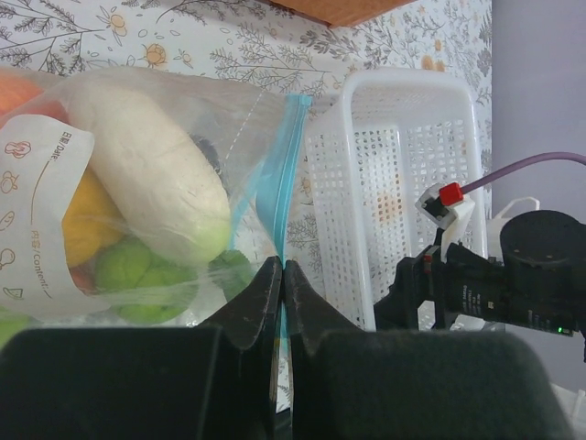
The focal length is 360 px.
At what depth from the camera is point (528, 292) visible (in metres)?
0.302

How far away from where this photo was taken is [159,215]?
0.204 meters

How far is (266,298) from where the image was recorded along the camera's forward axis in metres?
0.099

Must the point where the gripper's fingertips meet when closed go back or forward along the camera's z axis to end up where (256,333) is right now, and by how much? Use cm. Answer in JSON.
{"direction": "back", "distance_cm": 7.6}

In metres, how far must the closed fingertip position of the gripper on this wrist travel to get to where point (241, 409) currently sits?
0.101

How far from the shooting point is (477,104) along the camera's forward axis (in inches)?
27.98

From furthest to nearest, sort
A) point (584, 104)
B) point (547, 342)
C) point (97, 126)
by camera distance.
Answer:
point (547, 342)
point (584, 104)
point (97, 126)

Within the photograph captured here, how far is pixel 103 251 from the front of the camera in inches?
8.62

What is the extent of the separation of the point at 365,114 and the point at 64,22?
1.110ft

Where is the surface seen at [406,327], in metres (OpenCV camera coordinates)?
(0.126, 0.109, 0.374)

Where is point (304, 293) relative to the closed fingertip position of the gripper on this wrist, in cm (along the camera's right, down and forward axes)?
(0.7, 0.2, -4.7)

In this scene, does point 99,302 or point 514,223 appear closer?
point 99,302

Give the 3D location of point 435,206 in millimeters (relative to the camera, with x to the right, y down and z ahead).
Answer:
(150, -17, 358)

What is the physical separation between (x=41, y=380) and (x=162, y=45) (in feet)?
1.184

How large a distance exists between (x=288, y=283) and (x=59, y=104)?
0.185 metres

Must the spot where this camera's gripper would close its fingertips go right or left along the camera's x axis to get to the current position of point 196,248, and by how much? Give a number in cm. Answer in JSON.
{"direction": "left", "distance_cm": 5.1}

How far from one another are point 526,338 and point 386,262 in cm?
48.5

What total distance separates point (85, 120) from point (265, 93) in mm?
233

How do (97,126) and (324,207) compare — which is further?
(324,207)

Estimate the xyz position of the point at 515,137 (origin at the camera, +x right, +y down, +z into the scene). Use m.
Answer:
(0.492, -0.184, 0.758)

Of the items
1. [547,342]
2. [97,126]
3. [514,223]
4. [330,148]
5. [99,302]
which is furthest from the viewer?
[547,342]

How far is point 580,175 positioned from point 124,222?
0.814 meters

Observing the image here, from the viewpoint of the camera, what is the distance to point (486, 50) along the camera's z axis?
72.9cm

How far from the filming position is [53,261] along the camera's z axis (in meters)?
0.183

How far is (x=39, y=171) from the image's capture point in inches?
7.04

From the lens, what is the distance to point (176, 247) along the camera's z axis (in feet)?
0.698

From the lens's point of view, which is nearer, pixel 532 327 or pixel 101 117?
pixel 101 117
